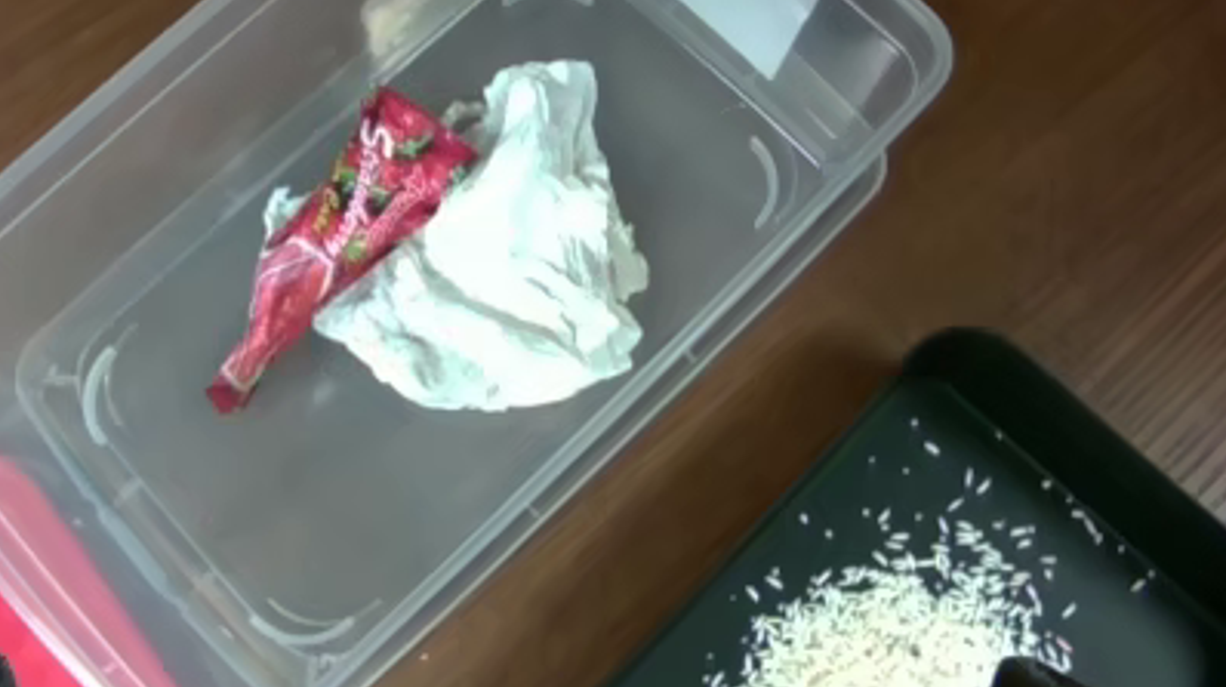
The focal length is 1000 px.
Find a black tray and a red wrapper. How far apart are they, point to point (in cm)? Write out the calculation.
Black tray: at (1218, 651), depth ~ 36.1 cm
Red wrapper: at (401, 158), depth ~ 37.9 cm
Gap across the image ~ 35.0 cm
Depth gap = 37.9 - 36.1 = 1.8 cm
Straight-line distance = sqrt(gap across the image**2 + depth gap**2) = sqrt(35.0**2 + 1.8**2) = 35.0 cm
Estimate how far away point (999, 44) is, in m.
0.427
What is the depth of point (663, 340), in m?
0.396
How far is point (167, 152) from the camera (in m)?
0.363
